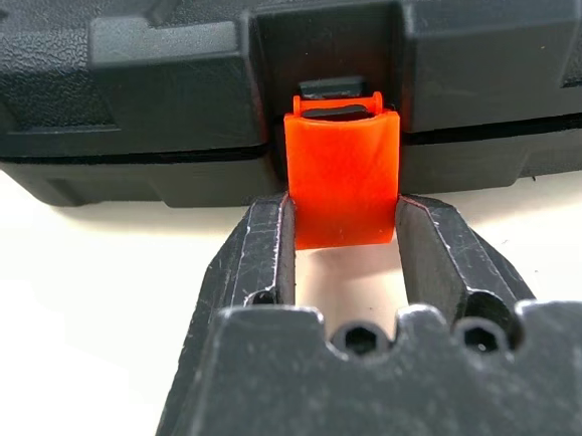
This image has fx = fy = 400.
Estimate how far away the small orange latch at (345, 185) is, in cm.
10.6
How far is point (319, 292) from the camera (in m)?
0.112
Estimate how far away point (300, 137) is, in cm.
9.6
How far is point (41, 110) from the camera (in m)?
0.102
